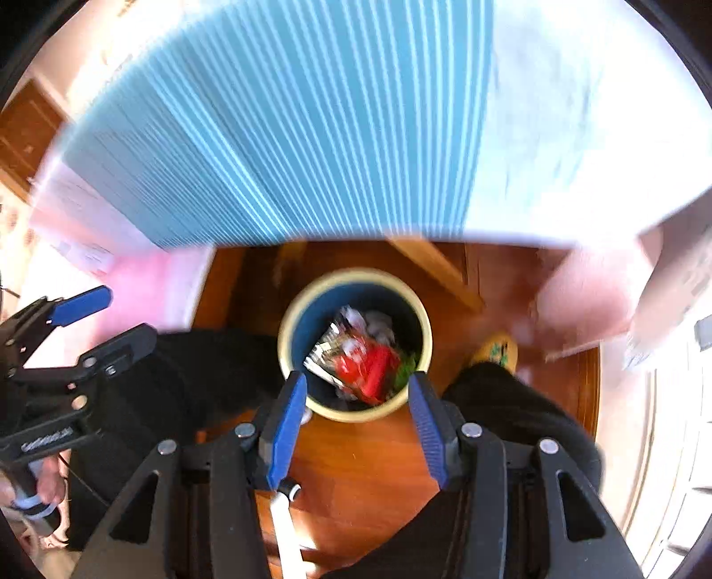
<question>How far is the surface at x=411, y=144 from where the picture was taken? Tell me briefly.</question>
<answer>Approximately 87 mm.</answer>
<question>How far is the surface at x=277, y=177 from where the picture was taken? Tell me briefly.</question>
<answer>Approximately 110 mm.</answer>
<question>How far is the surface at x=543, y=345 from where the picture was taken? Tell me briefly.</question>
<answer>Approximately 565 mm.</answer>
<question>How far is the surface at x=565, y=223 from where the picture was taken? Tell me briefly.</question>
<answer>Approximately 106 mm.</answer>
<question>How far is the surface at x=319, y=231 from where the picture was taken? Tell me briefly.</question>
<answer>Approximately 152 mm.</answer>
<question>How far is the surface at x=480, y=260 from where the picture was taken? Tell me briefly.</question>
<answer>Approximately 674 mm.</answer>
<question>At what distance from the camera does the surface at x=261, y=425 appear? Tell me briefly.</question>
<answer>Depth: 84 mm.</answer>
